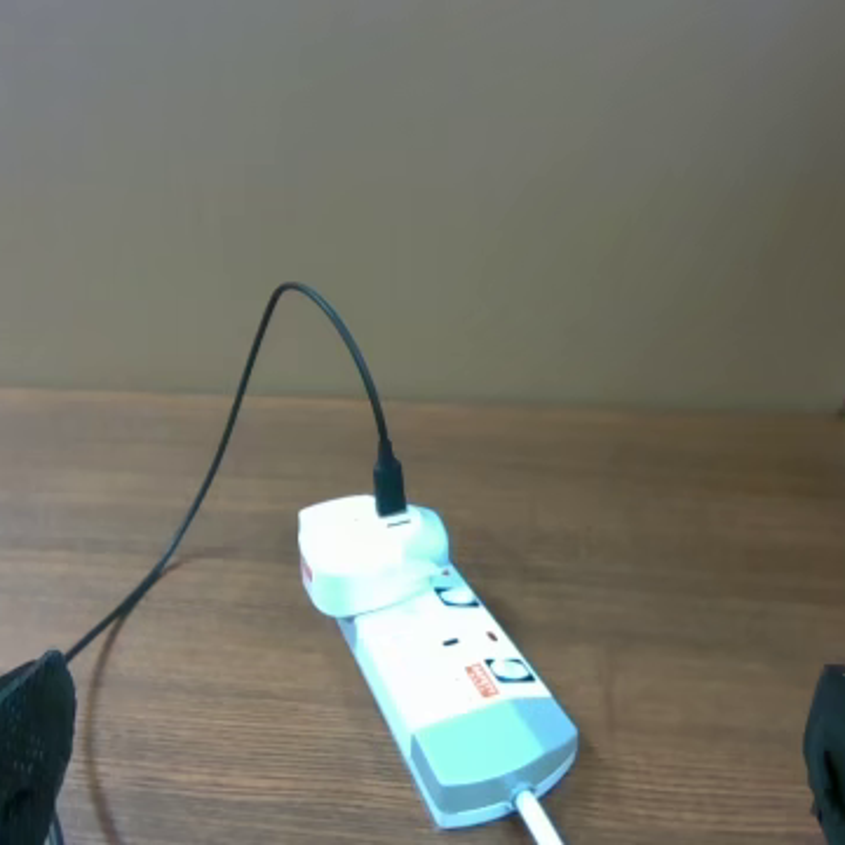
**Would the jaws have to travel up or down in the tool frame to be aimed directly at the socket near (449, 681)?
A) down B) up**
A

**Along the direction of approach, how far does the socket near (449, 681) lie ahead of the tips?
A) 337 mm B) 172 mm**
B

